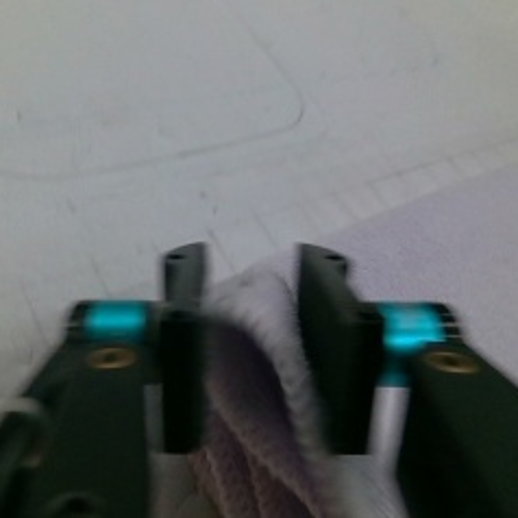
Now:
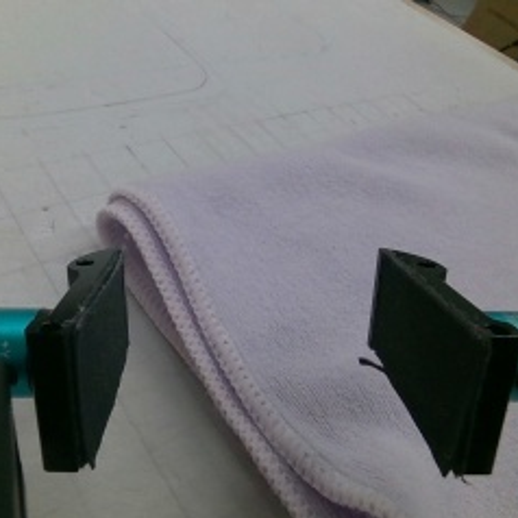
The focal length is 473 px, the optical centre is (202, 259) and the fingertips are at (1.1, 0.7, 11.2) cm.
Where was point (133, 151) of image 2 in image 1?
[218, 239]
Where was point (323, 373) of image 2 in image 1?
out of view
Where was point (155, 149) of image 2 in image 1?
[246, 234]
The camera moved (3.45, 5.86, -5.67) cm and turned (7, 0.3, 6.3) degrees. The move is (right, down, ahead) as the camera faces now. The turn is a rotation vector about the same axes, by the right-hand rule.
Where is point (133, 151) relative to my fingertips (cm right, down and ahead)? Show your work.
Same point in image 1: (218, 239)
Lens distortion: small
With the camera's turn undone = (218, 239) rotated by (-7, -0.3, -6.3) degrees = (216, 295)
Shift in y = 295 - 151 = 144 px
Pixels from centre = 295 - 259 = 36 px
Depth = (focal length * move down - pixels from centre * move ahead) / shift = (473 * 5.86 - 36 * (-5.67)) / 144 = (2771.78 - (-204.12)) / 144 = 2975.9 / 144 = 20.7 cm
Right of the camera = (x - centre x) * depth / focal length = (133 - 202) * 20.7 / 473 = -3.0 cm
Down from the camera = (y - centre y) * depth / focal length = (151 - 259) * 20.7 / 473 = -4.7 cm
From the fingertips = (right, down, depth) - fingertips = (-3.0, -4.7, 20.7) - (1.1, 0.7, 11.2) = (-4.1, -5.4, 9.5) cm
Would the fingertips close on that exact spot? no
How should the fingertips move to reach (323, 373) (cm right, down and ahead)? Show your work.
Same point in image 1: out of view, so can't triangulate
Depth ≈ 13.2 cm
Right of the camera = (x - centre x) * depth / focal length = (323 - 202) * 13.2 / 473 = 3.4 cm
Down from the camera = (y - centre y) * depth / focal length = (373 - 259) * 13.2 / 473 = 3.2 cm
From the fingertips = (right, down, depth) - fingertips = (3.4, 3.2, 13.2) - (1.1, 0.7, 11.2) = (2.3, 2.5, 2.0) cm
Would the fingertips close on that exact spot? no
